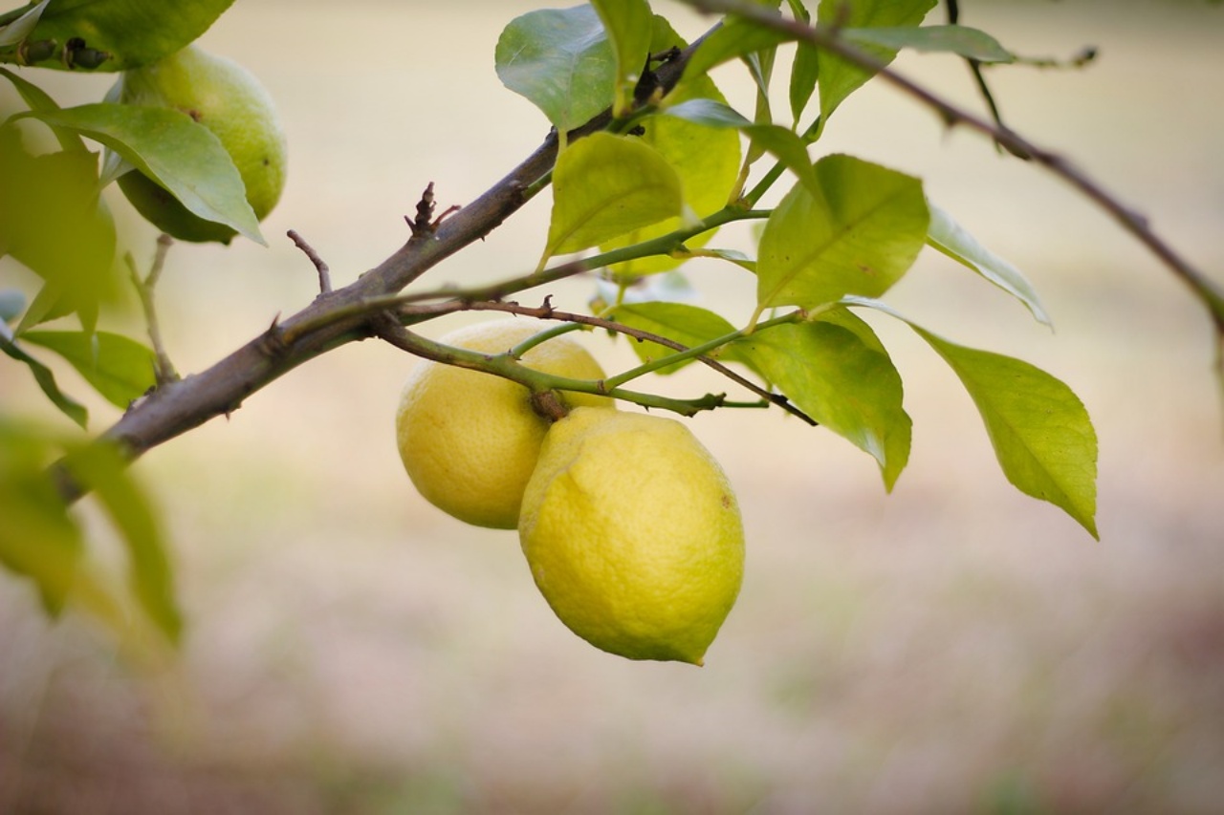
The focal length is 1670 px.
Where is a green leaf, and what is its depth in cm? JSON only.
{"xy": [1026, 423], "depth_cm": 49.9}
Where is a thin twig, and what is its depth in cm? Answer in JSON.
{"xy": [639, 336], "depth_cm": 48.3}
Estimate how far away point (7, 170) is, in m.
0.313
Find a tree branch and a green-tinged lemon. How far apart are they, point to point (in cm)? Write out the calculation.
Tree branch: at (315, 318), depth ≈ 45.5 cm
Green-tinged lemon: at (634, 535), depth ≈ 49.3 cm
Offset across the image ≈ 10.7 cm
Depth offset = 49.3 - 45.5 = 3.8 cm
Total distance = √(offset across the image² + depth offset²) = √(10.7² + 3.8²) = 11.4 cm
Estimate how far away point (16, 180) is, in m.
0.312
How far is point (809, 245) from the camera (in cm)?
46.7
